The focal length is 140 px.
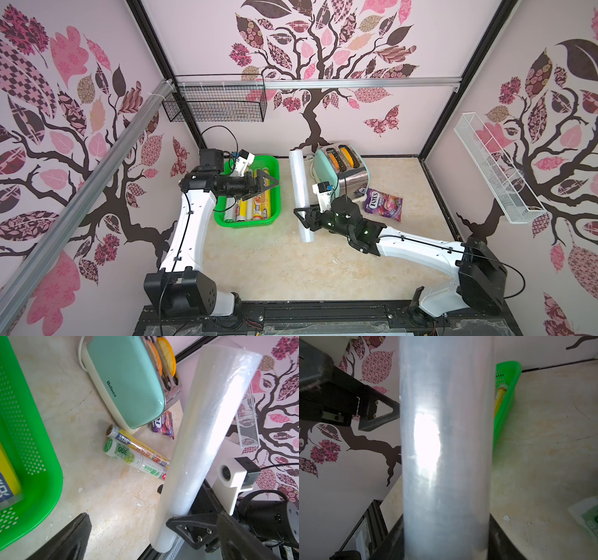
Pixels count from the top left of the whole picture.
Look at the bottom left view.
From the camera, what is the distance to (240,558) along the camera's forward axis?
0.241ft

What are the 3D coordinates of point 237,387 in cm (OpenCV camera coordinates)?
(7.8, -5.1, 11.8)

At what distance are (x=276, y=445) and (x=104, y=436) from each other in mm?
800

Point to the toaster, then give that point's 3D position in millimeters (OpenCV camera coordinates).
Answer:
[124, 380], at (-65, -165, 352)

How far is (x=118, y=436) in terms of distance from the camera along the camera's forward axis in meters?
0.404

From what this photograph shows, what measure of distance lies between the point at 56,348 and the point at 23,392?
0.210 metres

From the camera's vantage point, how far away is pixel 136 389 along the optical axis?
0.347 metres

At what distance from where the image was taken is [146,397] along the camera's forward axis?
0.348 metres

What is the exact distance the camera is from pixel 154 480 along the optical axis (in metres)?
0.544

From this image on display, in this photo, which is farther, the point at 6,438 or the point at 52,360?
the point at 52,360

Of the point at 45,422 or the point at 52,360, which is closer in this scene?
the point at 45,422

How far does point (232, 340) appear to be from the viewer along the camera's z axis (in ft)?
2.208

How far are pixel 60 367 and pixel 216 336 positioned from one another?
2.538 feet

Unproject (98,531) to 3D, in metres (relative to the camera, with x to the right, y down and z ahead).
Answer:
(-0.130, 0.201, 0.358)

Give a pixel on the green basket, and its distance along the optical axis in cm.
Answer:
(25, 437), 23.2 cm

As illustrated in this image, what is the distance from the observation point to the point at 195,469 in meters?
0.163

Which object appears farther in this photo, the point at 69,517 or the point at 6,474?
the point at 69,517

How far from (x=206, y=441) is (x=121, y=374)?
11.65 inches

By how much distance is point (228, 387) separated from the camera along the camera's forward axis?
11.8 centimetres
